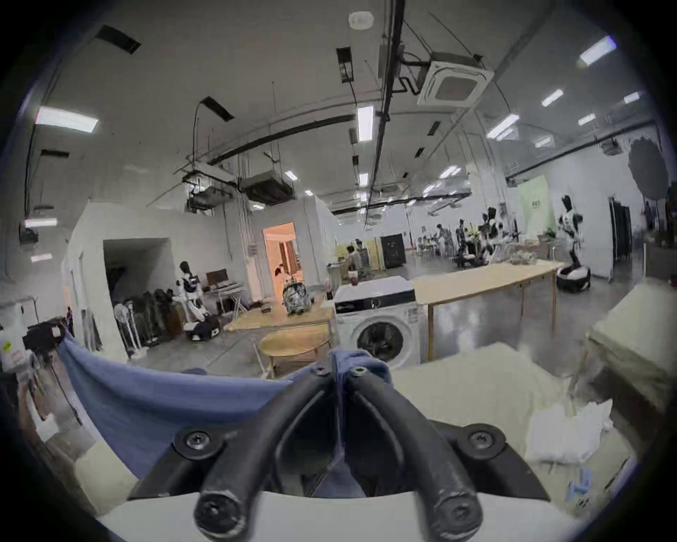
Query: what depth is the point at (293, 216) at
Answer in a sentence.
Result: In camera coordinates, the point at (293, 216) has a depth of 633 cm.
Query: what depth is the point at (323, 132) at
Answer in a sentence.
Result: In camera coordinates, the point at (323, 132) has a depth of 577 cm.
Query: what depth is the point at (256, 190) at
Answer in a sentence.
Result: In camera coordinates, the point at (256, 190) has a depth of 496 cm.
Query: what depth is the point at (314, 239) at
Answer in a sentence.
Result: In camera coordinates, the point at (314, 239) has a depth of 634 cm.
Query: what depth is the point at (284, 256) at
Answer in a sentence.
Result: In camera coordinates, the point at (284, 256) has a depth of 682 cm.
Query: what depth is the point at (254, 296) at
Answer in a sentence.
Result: In camera coordinates, the point at (254, 296) has a depth of 599 cm.
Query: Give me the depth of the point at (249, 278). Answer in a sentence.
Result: Looking through the camera, the point at (249, 278) is about 594 cm away.
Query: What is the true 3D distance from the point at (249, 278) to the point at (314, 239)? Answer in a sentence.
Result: Measured point to point, the point at (249, 278) and the point at (314, 239) are 242 cm apart.
